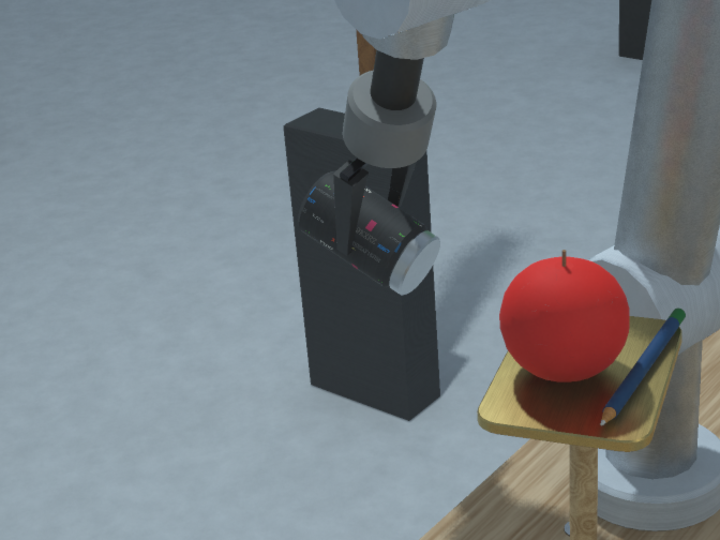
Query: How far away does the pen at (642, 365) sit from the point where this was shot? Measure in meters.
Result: 0.83
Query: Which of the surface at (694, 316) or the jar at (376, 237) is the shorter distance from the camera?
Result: surface at (694, 316)
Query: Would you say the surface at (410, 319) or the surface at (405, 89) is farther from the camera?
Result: surface at (410, 319)
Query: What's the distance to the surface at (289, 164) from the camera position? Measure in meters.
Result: 2.62
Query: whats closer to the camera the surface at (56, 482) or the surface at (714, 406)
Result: surface at (714, 406)
